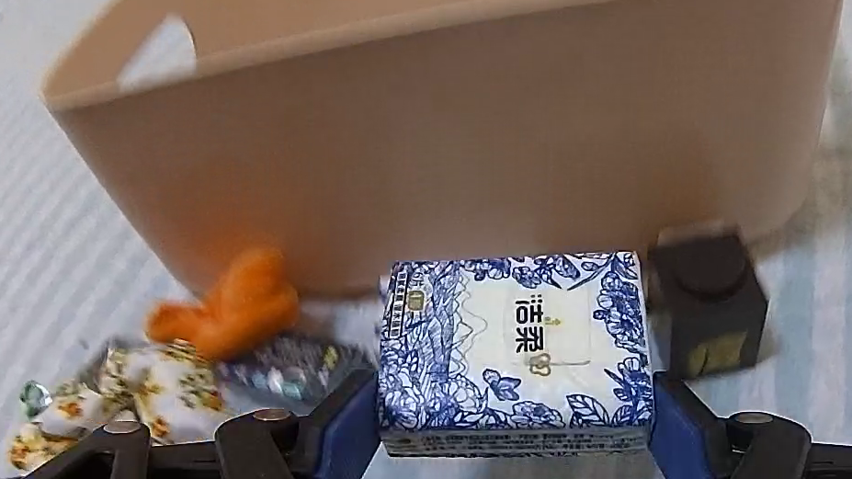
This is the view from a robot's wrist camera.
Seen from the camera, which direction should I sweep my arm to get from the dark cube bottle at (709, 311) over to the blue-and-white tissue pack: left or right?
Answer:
left
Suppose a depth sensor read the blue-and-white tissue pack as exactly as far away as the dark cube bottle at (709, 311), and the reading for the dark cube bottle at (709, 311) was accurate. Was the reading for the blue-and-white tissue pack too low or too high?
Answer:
too high
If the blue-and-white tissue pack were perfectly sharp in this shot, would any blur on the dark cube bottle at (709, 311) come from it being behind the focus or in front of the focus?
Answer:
behind the focus
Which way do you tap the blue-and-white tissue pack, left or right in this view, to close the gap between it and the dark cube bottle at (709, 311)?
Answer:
right
